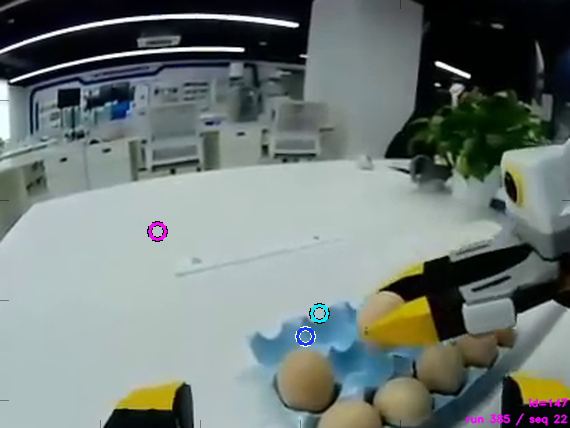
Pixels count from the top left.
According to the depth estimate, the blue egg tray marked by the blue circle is 10.3 inches from the camera.
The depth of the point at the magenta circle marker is 21.3 inches.
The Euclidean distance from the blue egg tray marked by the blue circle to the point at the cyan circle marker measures 2.8 inches.
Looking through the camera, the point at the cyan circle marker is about 13.0 inches away.
